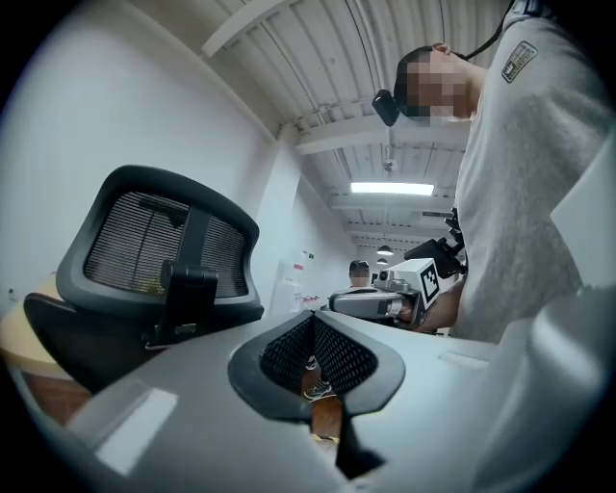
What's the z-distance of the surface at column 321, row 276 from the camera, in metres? 3.510 metres or so.
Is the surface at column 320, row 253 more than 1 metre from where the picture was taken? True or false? true
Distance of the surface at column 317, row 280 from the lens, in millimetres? It's 3296 millimetres away.
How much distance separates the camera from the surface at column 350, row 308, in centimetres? Estimated at 17.7 centimetres.
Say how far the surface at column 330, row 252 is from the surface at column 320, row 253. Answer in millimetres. 631 millimetres or so.
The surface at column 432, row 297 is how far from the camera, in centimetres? Close to 18.5 centimetres.
